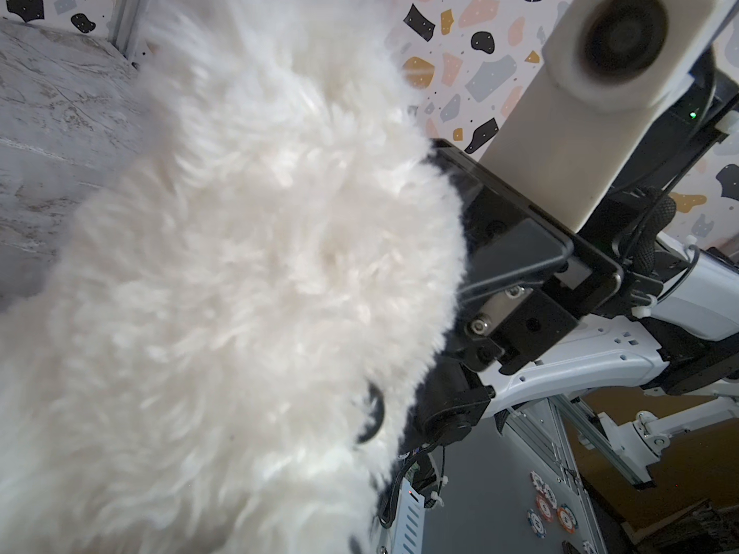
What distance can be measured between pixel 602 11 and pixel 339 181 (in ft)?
0.347

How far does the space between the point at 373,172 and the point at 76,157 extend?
489 mm

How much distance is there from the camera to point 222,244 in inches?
2.26

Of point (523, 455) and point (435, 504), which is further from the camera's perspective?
point (523, 455)

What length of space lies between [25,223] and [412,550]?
51.4 centimetres

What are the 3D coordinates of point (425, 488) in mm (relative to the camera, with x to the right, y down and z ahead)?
(70, 260, 466)

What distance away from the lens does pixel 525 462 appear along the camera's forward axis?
2.373ft

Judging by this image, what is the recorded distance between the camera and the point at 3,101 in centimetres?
35.7

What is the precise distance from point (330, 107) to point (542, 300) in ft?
0.444

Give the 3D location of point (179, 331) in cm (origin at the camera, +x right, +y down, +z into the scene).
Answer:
(-3.3, 0.9, 5.5)

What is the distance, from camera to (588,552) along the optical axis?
0.684 meters

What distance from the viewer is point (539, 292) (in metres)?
0.166

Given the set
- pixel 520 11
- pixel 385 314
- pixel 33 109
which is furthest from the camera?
pixel 520 11

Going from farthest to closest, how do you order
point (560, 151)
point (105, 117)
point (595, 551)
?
point (595, 551) → point (105, 117) → point (560, 151)

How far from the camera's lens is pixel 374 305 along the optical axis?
0.075m

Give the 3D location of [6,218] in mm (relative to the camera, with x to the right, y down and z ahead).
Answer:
(-341, -53, 281)

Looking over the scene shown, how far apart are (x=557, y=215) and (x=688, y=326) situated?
0.283 metres

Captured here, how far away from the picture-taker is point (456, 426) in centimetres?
39.5

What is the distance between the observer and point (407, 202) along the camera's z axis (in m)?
0.081

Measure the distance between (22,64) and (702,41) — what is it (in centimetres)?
65.9

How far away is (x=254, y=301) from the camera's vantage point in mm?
59

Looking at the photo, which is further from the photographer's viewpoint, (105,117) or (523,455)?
(523,455)

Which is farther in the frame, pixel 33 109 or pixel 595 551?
pixel 595 551
